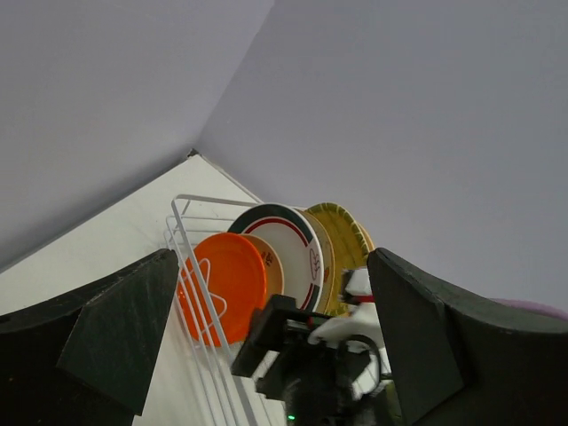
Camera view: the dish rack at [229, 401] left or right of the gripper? Left
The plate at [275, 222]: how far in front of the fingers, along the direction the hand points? 8.8 inches
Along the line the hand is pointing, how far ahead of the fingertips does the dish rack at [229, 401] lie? 0.5 inches
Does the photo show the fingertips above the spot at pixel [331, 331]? Yes
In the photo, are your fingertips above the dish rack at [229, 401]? Yes
